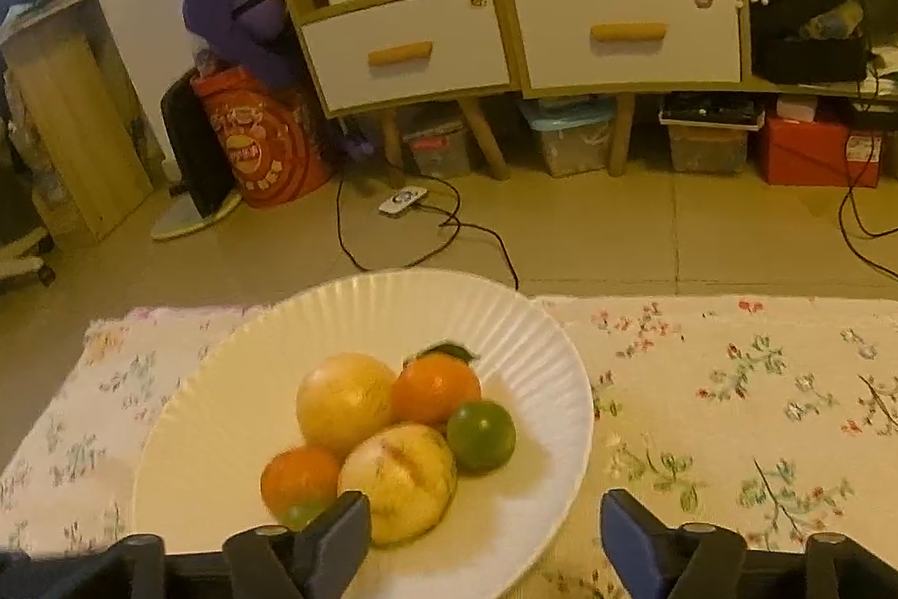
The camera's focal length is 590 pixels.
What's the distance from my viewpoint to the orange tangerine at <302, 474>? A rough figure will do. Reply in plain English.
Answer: About 23 cm from the camera.
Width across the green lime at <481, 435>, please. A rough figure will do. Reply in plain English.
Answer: My estimate is 3 cm.
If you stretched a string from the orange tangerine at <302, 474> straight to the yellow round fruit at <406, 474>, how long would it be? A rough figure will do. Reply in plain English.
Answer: The distance is about 5 cm.
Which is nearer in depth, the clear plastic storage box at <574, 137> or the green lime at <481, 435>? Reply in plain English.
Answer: The green lime sits closer.
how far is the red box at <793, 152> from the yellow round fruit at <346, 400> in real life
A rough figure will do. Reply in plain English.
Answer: Roughly 95 cm.
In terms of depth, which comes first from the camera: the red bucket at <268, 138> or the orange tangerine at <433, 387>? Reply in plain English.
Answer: The orange tangerine.
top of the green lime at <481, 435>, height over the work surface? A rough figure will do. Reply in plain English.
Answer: It reaches 4 cm.
